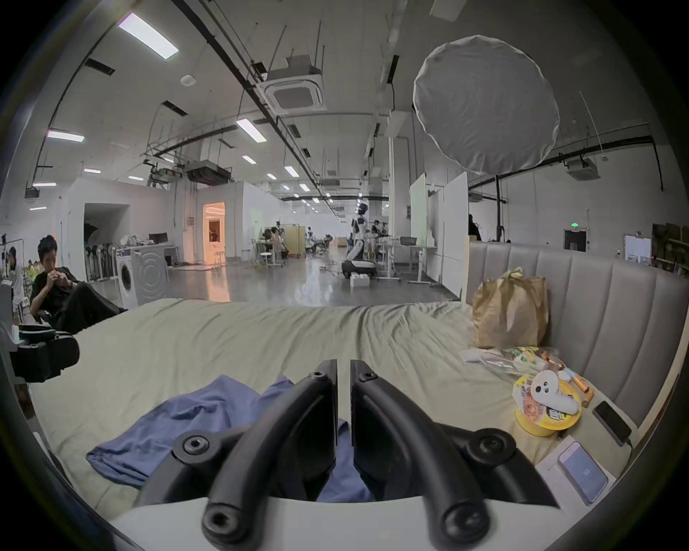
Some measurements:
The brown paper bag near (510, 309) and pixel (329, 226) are 7.0 metres apart.
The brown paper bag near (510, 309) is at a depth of 0.5 metres.
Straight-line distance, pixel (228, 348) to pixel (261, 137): 5.3 metres.
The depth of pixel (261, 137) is 4.0 metres.
